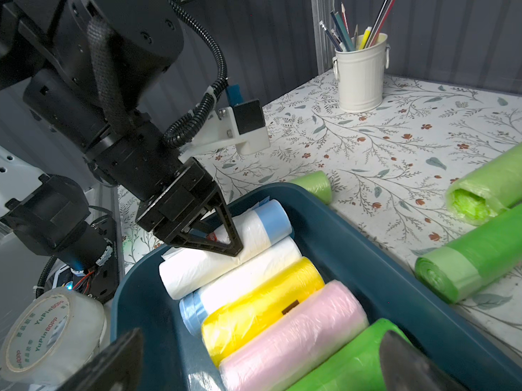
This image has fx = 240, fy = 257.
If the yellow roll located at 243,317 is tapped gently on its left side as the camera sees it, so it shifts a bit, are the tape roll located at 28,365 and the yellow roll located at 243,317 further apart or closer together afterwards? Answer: further apart
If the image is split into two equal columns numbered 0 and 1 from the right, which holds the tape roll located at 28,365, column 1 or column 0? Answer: column 1
